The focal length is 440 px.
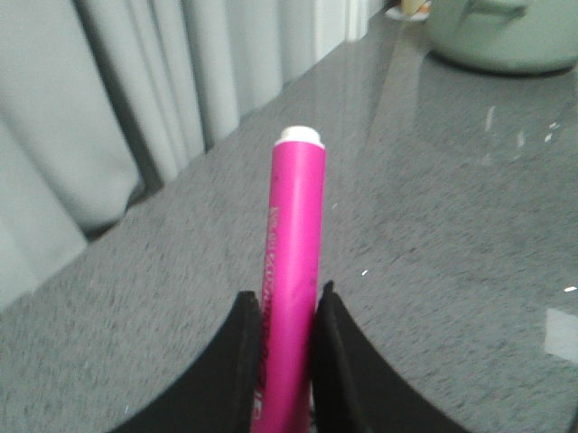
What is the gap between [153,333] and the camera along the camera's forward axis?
0.320 metres

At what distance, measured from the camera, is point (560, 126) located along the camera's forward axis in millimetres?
536

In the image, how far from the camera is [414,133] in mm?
535

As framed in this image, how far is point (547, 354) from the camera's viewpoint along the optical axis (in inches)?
11.79

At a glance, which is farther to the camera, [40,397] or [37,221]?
[37,221]

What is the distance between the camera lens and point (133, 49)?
39.0 cm

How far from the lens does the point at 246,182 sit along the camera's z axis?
1.533ft

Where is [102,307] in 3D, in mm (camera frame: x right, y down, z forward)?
(-142, 82, 340)

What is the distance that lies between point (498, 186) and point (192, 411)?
1.464ft

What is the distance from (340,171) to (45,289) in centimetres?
29.4

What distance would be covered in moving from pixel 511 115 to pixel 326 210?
0.302 meters

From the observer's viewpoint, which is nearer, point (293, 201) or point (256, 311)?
point (256, 311)

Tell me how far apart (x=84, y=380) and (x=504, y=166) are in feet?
1.417

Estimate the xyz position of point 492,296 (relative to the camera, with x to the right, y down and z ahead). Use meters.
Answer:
(0.154, 0.074, 0.340)

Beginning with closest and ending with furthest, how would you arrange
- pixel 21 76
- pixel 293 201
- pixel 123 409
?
pixel 293 201 → pixel 123 409 → pixel 21 76

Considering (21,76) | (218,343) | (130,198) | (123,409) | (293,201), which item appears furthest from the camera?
(130,198)

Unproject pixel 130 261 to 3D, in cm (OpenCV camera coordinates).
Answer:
(-13.5, 5.3, 37.9)

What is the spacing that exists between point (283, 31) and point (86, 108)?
0.315 m

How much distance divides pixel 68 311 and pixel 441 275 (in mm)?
289

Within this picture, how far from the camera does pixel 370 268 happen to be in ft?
1.198

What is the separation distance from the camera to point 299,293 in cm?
11.3

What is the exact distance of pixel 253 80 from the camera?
0.615 meters
